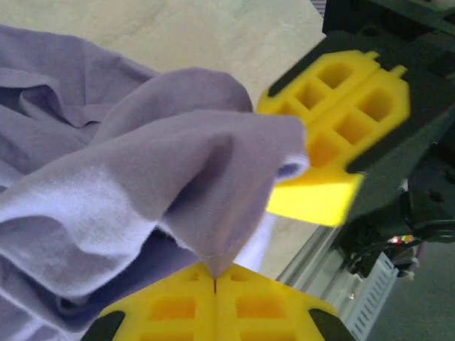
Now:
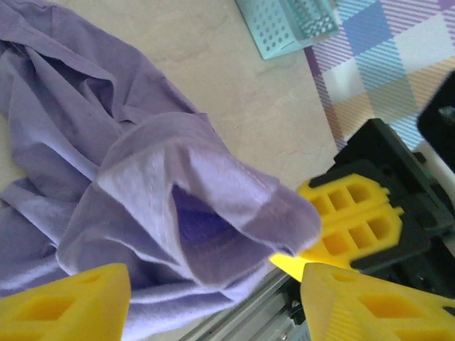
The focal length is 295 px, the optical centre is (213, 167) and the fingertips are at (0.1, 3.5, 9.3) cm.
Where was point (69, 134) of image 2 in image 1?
[23, 163]
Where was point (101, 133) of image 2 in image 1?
[56, 148]
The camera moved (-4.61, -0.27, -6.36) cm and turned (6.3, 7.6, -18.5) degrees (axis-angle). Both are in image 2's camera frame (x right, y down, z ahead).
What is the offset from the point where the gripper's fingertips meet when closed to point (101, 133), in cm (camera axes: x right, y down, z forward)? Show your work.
Same point in image 1: (56, 148)
Lens distortion: small
Corrected for the turn = (56, 148) rotated by (-6.3, -7.6, 18.5) degrees = (15, 121)
Disparity in x = 15 - 101 = -86 px
Pixels from centre = 15 - 213 = -198 px
Depth = (focal length * move right - pixels from centre * move ahead) / disparity = (295 * (-4.61) - (-198) * (-6.36)) / (-86) = (-1359.95 - 1259.28) / (-86) = -2619.23 / (-86) = 30.5 cm
Right of the camera = (x - centre x) * depth / focal length = (101 - 213) * 30.5 / 295 = -11.6 cm
Down from the camera = (y - centre y) * depth / focal length = (133 - 167) * 30.5 / 295 = -3.5 cm
From the fingertips = (right, down, depth) - fingertips = (-11.6, -3.5, 30.5) - (0.1, 3.5, 9.3) = (-11.7, -7.0, 21.2) cm
Between the fingers? no
